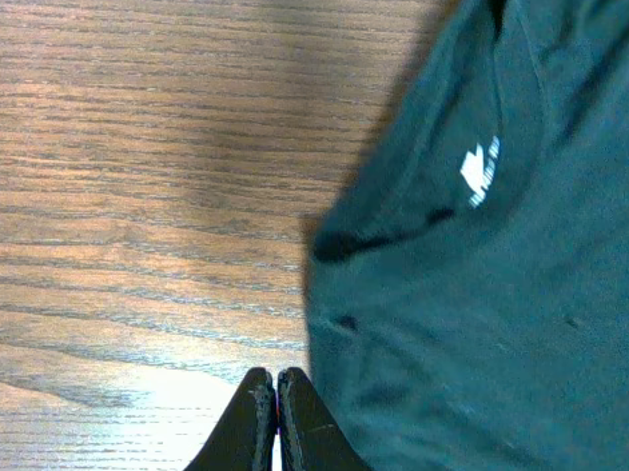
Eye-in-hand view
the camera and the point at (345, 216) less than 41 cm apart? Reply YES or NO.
YES
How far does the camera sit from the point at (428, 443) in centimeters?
19.0
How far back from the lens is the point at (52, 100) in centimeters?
18.0
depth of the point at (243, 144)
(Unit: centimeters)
19.2
